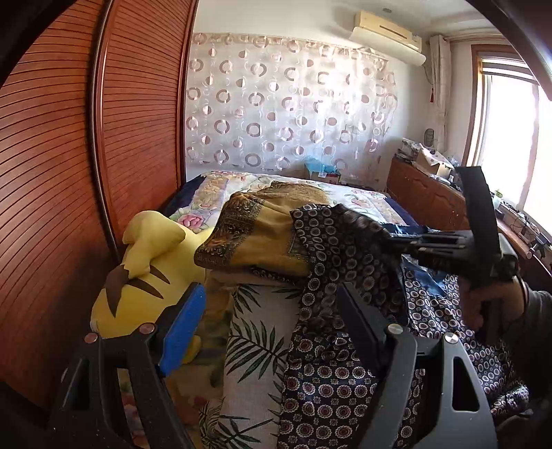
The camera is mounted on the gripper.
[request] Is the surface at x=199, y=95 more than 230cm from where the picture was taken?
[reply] no
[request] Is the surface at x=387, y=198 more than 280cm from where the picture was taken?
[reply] no
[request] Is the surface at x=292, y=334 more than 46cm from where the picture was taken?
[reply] no
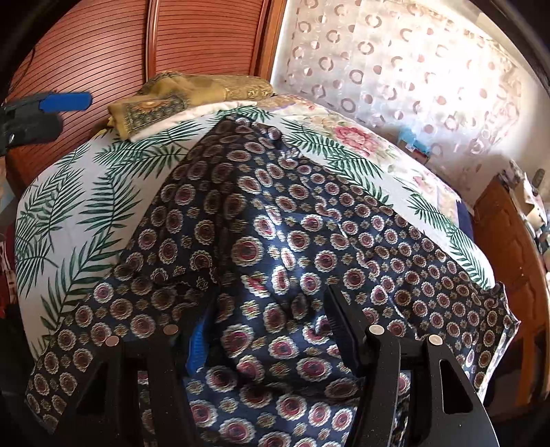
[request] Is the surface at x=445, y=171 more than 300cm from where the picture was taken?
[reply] no
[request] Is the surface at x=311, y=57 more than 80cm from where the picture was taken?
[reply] yes
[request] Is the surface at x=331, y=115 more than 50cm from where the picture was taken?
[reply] yes
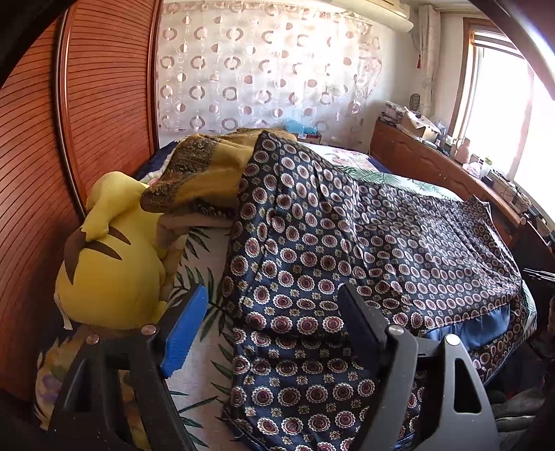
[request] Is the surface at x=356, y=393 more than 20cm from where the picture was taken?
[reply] no
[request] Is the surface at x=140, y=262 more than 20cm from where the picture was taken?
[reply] yes
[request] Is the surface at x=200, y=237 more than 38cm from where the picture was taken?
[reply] no
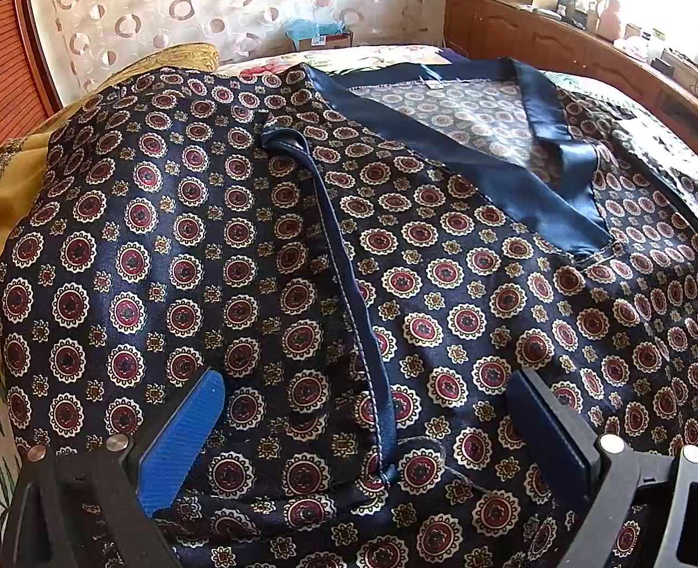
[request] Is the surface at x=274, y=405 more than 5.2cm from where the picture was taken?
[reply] yes
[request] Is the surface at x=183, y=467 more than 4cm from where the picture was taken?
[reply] yes
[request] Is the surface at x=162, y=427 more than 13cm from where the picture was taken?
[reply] no
